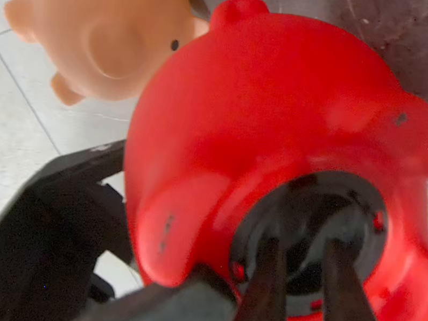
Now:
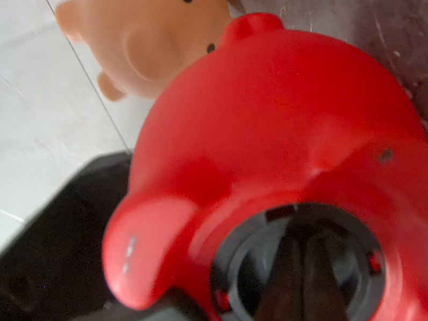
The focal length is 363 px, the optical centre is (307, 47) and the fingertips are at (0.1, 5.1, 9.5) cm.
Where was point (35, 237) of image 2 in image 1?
[1, 246]
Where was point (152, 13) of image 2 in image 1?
[114, 8]
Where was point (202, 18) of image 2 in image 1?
[165, 14]
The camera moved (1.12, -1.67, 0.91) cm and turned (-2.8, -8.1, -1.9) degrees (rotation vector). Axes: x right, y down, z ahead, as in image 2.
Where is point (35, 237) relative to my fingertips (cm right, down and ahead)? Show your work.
Match in image 1: (1, 246)
Lens distortion: small
Without the rotation = (1, 246) rotated by (2.8, 8.1, 1.9) degrees = (80, 197)
Disparity in x = 80 - 35 = 45 px
Pixels from centre = 80 - 307 = -227 px
Depth = (focal length × move right - pixels from centre × move ahead) / disparity = (363 × 1.12 - (-227) × 0.91) / 45 = (406.56 - (-206.57)) / 45 = 613.13 / 45 = 13.6 cm
Right of the camera ≈ -10.2 cm
Down from the camera ≈ 6.6 cm
From the fingertips = (right, down, depth) - fingertips = (-10.2, 6.6, 13.6) - (0.1, 5.1, 9.5) = (-10.3, 1.5, 4.1) cm
Between the fingers? no
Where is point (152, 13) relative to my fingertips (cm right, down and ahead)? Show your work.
Match in image 1: (114, 8)
Lens distortion: small
Without the rotation = (114, 8) rotated by (2.8, 8.1, 1.9) degrees = (176, -12)
Disparity in y = -12 - 13 = -25 px
Pixels from centre = -12 - 47 = -59 px
Depth = (focal length × move down - pixels from centre × move ahead) / disparity = (363 × (-1.67) - (-59) × 0.91) / (-25) = (-606.21 - (-53.69)) / (-25) = -552.52 / (-25) = 22.1 cm
Right of the camera = (x - centre x) × depth / focal length = (152 - 307) × 22.1 / 363 = -9.4 cm
Down from the camera = (y - centre y) × depth / focal length = (13 - 47) × 22.1 / 363 = -2.1 cm
From the fingertips = (right, down, depth) - fingertips = (-9.4, -2.1, 22.1) - (0.1, 5.1, 9.5) = (-9.5, -7.2, 12.6) cm
Between the fingers? no
